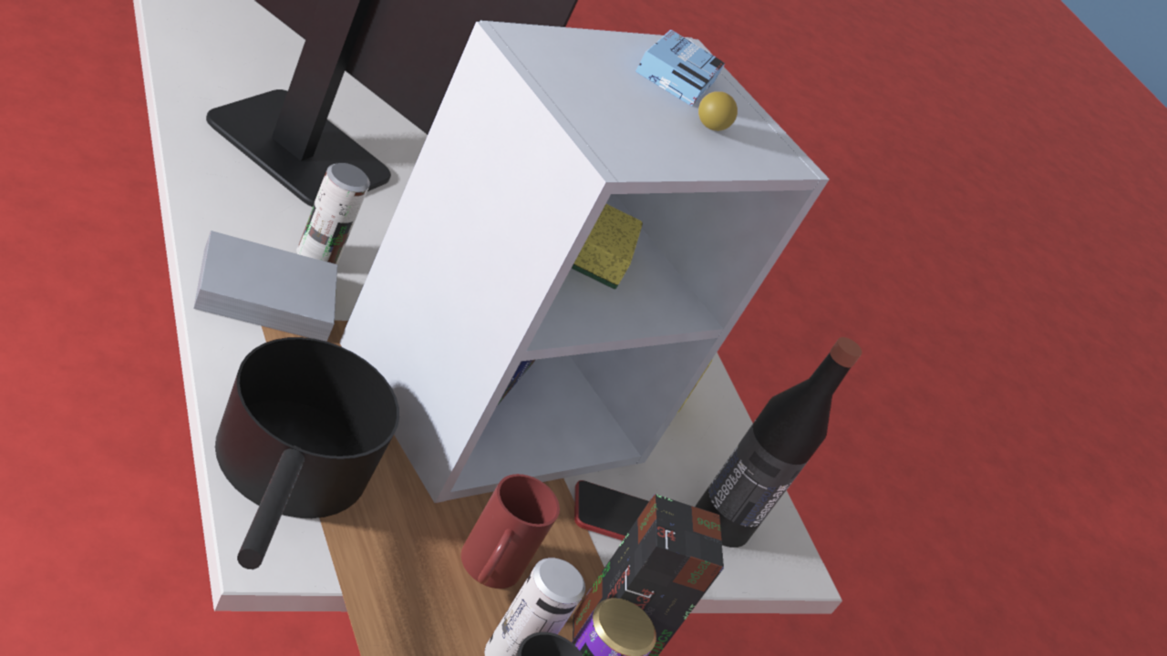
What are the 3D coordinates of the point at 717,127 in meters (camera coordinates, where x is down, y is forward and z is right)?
(-0.203, 1.377, 0.135)

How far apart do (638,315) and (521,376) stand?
0.239 meters

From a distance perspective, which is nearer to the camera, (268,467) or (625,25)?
(268,467)

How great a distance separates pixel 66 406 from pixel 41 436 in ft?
0.259

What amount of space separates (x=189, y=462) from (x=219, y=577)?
3.203ft

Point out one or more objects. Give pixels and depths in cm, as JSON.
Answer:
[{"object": "sponge", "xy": [609, 247], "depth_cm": 148.9}]

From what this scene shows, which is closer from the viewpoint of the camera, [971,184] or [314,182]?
[314,182]

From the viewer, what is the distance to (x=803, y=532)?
5.603ft

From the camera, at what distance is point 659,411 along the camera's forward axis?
163.0 cm

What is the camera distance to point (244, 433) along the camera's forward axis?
1340mm

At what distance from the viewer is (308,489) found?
1357 millimetres

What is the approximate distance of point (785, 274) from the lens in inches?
137.68

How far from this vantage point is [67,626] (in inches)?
75.39

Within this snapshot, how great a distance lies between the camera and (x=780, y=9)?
4.903m

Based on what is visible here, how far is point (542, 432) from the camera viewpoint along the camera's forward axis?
5.307ft

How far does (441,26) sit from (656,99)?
39.5 centimetres

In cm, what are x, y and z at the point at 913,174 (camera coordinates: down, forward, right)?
(-48.4, 430.7, 103.8)

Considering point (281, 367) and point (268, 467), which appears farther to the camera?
point (281, 367)
